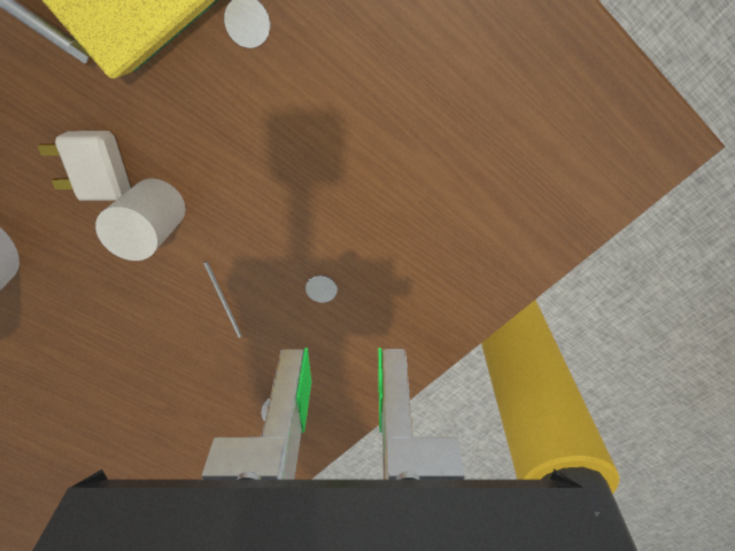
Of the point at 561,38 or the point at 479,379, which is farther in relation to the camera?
the point at 479,379

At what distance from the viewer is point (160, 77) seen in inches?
10.37

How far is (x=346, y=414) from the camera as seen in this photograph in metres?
0.412

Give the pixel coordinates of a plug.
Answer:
(90, 164)

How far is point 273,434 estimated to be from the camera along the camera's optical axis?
120 millimetres

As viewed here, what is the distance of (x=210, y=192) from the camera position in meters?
0.301

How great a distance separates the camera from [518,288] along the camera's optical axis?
0.333m

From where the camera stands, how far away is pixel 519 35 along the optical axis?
0.806ft

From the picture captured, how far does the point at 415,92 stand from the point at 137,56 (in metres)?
0.148

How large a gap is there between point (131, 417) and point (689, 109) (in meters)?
0.491

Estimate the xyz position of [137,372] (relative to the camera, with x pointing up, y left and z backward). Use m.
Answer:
(-0.083, 0.198, -0.392)

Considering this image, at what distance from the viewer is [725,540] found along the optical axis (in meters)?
2.130

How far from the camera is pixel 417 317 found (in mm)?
350

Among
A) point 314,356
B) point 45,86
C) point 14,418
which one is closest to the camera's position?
point 45,86

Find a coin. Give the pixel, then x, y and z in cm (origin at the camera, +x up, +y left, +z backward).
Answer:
[320,288], at (-1.0, 3.4, -33.6)

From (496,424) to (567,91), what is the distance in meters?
1.684

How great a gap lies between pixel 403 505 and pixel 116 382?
390 millimetres

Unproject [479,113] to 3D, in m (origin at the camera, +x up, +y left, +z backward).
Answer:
(0.095, -0.066, -0.268)

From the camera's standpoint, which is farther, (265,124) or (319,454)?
(319,454)

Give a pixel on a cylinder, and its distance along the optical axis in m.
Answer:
(140, 219), 0.263 m
